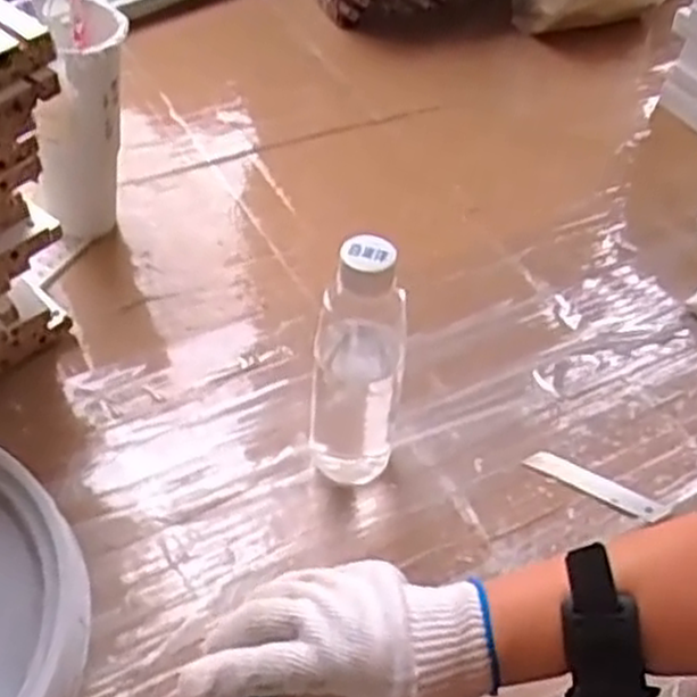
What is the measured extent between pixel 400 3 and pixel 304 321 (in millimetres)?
606

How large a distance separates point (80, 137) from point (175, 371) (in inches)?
7.94

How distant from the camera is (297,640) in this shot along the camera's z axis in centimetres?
43.4

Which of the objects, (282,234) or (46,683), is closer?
(46,683)

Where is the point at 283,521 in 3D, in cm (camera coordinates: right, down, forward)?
(-4.4, 11.7, 61.6)

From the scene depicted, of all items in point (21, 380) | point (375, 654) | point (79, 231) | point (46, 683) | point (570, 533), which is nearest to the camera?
point (375, 654)

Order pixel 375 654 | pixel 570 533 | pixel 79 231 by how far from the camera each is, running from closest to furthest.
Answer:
pixel 375 654
pixel 570 533
pixel 79 231

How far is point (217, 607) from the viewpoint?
567 mm

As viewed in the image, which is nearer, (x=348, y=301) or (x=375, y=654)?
(x=375, y=654)

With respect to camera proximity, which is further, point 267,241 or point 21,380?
point 267,241

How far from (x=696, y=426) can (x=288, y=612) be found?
399 mm

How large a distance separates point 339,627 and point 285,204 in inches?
20.67

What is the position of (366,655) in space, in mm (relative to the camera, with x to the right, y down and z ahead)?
(9, 146, 431)

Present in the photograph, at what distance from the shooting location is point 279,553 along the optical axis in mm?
599

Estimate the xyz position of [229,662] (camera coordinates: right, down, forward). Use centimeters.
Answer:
(-5.7, 15.0, 43.3)

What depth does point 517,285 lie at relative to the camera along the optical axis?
81.2cm

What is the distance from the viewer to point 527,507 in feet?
2.084

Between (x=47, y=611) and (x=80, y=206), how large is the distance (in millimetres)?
363

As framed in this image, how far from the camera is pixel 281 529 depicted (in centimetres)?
61.1

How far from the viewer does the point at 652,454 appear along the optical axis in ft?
2.215

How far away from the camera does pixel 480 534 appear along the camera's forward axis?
61.5cm

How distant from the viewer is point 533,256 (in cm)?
83.1

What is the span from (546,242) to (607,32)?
17.29 inches
